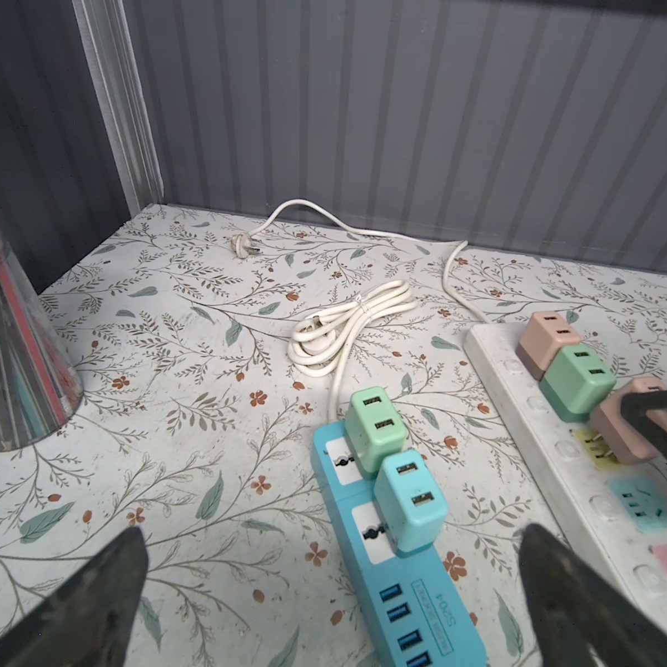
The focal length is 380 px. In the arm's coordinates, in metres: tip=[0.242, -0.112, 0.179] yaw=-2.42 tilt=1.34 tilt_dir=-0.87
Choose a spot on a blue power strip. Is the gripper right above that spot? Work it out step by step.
Blue power strip: pixel (409, 595)
Going straight down, the gripper lands: below the image
Error right in the image ≈ 0.056 m
Error up in the image ≈ 0.033 m
Image right, in the arm's axes = (cos(yaw), sin(yaw)) = (cos(-2.42), sin(-2.42)) = (-0.751, -0.661)
Image up, in the arm's axes = (-sin(yaw), cos(yaw)) = (0.661, -0.751)
Move = error right × image right + error up × image up = 0.056 × (-0.751, -0.661) + 0.033 × (0.661, -0.751) = (-0.020, -0.062) m
Target = tip + move = (0.242, -0.112) + (-0.020, -0.062) = (0.222, -0.174) m
Length of the move = √((-0.020)² + (-0.062)²) = 0.065 m
Lined up (within 0.02 m)? 0.065 ≥ 0.02, so no
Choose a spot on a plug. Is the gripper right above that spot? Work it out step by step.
Plug: pixel (635, 427)
Going straight down, the gripper lands: below the image
Error right in the image ≈ 0.214 m
Error up in the image ≈ 0.113 m
Image right, in the arm's axes = (cos(yaw), sin(yaw)) = (cos(-2.42), sin(-2.42)) = (-0.751, -0.661)
Image up, in the arm's axes = (-sin(yaw), cos(yaw)) = (0.661, -0.751)
Move = error right × image right + error up × image up = 0.214 × (-0.751, -0.661) + 0.113 × (0.661, -0.751) = (-0.086, -0.226) m
Target = tip + move = (0.242, -0.112) + (-0.086, -0.226) = (0.156, -0.338) m
Length of the move = √((-0.086)² + (-0.226)²) = 0.242 m
Lined up (within 0.02 m)? 0.242 ≥ 0.02, so no
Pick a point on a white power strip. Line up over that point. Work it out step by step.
White power strip: pixel (565, 462)
Going straight down, the gripper lands: below the image
Error right in the image ≈ 0.188 m
Error up in the image ≈ 0.115 m
Image right, in the arm's axes = (cos(yaw), sin(yaw)) = (cos(-2.42), sin(-2.42)) = (-0.751, -0.661)
Image up, in the arm's axes = (-sin(yaw), cos(yaw)) = (0.661, -0.751)
Move = error right × image right + error up × image up = 0.188 × (-0.751, -0.661) + 0.115 × (0.661, -0.751) = (-0.065, -0.211) m
Target = tip + move = (0.242, -0.112) + (-0.065, -0.211) = (0.177, -0.323) m
Length of the move = √((-0.065)² + (-0.211)²) = 0.221 m
Lined up before the move (within 0.02 m)? 0.221 ≥ 0.02, so no
